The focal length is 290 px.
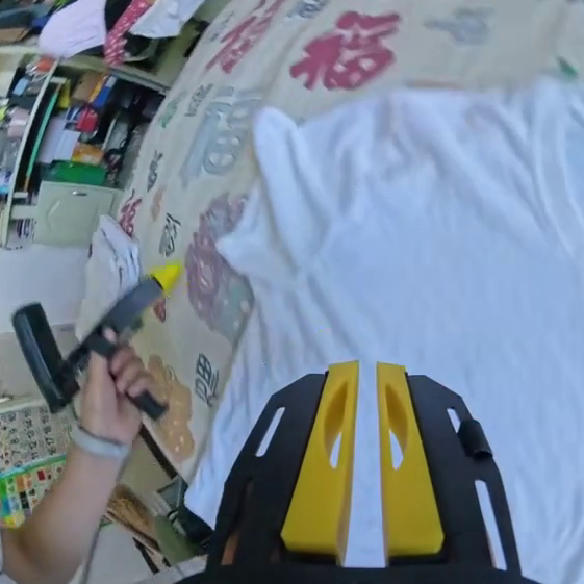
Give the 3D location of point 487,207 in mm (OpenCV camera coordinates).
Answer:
(129, -67, 175)

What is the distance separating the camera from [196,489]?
41.8 centimetres

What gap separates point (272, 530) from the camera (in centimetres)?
5.2

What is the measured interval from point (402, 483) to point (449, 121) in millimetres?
253

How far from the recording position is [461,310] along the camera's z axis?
0.181 metres

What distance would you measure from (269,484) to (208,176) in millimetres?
422

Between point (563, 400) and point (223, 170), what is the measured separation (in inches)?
17.21

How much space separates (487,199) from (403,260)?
7.7 centimetres

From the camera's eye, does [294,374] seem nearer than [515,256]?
No

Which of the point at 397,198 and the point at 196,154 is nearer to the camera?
the point at 397,198

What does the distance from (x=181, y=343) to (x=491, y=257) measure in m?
0.413

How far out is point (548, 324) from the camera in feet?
0.457

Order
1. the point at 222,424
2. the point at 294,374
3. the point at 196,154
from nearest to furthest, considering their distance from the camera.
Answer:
1. the point at 294,374
2. the point at 222,424
3. the point at 196,154

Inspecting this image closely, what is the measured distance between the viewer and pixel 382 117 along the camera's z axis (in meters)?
0.241

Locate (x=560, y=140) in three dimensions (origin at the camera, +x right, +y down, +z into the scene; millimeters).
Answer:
(171, -124, 140)

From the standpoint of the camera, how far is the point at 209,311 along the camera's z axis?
1.258 feet

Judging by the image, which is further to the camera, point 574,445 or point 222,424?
point 222,424

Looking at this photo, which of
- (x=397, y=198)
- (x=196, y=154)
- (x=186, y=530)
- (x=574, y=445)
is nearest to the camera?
(x=574, y=445)

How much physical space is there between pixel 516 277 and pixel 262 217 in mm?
252

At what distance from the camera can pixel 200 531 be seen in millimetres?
682

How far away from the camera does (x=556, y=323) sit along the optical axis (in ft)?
0.445

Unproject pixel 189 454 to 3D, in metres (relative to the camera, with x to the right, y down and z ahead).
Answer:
(-0.183, 0.252, 0.433)

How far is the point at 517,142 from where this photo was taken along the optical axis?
0.532ft
